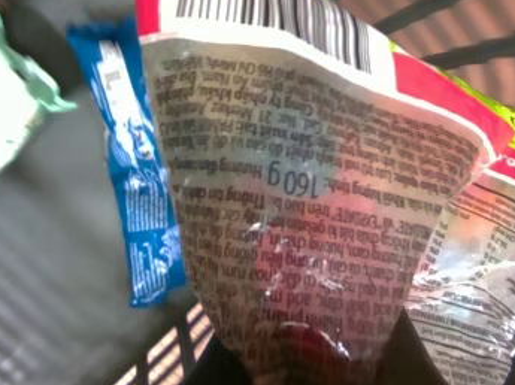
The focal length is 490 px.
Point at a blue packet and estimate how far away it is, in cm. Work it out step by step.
Pixel: (103, 42)
Edge pixels: (100, 24), (160, 301)
Apparent span = √((160 - 100)² + (301 - 24)²) = 283 px
Actual span ≈ 19.1 cm
Depth = focal length · actual span / apparent span = 490 · 19.1 / 283 = 33.1 cm
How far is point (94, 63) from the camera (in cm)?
31.1
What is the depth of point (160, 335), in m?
0.339
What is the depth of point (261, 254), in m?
0.072
